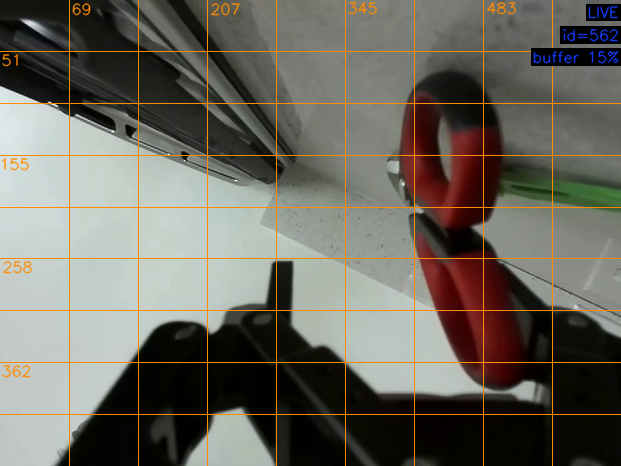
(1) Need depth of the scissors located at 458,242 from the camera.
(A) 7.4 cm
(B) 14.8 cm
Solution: (B)
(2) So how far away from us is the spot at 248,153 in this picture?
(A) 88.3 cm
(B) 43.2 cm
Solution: (B)
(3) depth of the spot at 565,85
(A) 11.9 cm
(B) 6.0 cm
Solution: (A)
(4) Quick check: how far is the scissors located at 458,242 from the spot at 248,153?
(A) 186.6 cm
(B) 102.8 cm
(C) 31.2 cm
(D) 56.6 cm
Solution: (C)
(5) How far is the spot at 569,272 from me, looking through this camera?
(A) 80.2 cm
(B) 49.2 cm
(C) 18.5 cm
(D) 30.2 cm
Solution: (B)
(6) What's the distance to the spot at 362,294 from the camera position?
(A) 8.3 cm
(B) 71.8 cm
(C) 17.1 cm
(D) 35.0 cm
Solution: (B)
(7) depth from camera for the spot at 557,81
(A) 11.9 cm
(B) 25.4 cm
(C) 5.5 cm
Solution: (A)
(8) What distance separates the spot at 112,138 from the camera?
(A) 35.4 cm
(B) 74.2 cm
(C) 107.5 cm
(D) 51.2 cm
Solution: (B)
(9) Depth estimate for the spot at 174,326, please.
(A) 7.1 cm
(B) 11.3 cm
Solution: (B)
